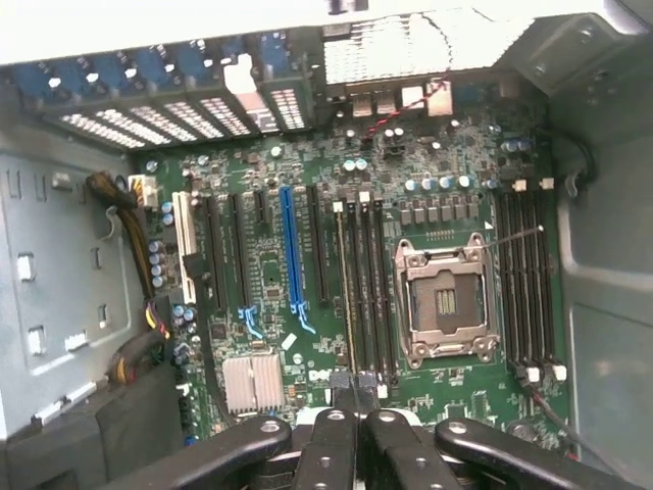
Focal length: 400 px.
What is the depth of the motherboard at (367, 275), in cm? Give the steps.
True size ≈ 31.6 cm
Opposite edges: (158, 291), (557, 262)
Size in the image = √((557 - 158)² + (291 - 262)²) = 400 px
Distance = focal length · true size / size in the image = 400 · 31.6 / 400 = 31.6 cm
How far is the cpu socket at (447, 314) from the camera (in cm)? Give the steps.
True size ≈ 8.4 cm
Opposite edges: (442, 249), (451, 356)
Size in the image = √((451 - 442)² + (356 - 249)²) = 107 px
Distance = focal length · true size / size in the image = 400 · 8.4 / 107 = 31.4 cm
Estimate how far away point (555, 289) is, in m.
0.314
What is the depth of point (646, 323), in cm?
23.2
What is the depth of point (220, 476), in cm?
8.4
